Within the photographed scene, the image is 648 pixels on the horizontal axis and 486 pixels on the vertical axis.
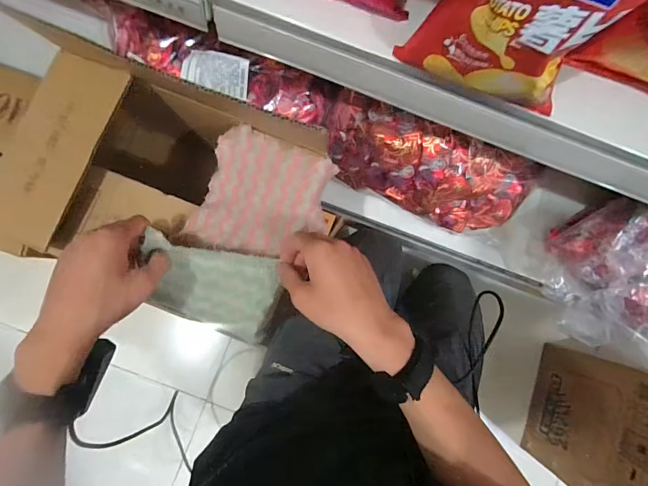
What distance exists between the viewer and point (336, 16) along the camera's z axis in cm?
40.3

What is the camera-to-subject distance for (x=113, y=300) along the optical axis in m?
0.322

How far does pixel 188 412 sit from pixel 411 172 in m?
0.693

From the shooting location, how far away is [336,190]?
69.4 cm

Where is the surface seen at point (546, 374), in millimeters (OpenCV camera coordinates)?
(512, 302, 855)

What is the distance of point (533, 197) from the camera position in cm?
72.6

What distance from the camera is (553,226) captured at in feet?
2.316

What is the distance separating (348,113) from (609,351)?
913mm

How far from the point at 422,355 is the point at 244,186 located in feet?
0.892

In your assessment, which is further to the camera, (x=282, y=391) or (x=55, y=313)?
(x=282, y=391)

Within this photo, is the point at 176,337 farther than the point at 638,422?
Yes

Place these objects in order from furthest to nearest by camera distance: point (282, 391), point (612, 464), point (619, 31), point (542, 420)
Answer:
point (542, 420)
point (612, 464)
point (282, 391)
point (619, 31)

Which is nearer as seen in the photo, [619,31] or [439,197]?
[619,31]

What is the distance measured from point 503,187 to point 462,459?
17.26 inches

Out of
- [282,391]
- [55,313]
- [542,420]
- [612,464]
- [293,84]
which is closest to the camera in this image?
[55,313]

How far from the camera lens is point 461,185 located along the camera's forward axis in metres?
0.593

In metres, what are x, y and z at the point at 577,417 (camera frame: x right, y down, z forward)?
(0.499, 0.343, 0.731)

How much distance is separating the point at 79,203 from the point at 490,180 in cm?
57.2

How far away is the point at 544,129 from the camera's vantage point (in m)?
0.404

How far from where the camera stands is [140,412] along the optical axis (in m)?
0.724

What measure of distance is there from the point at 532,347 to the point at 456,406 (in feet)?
2.392

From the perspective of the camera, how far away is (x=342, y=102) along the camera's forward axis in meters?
0.593

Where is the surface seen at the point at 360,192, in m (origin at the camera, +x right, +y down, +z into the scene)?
(0.067, -0.093, 0.689)
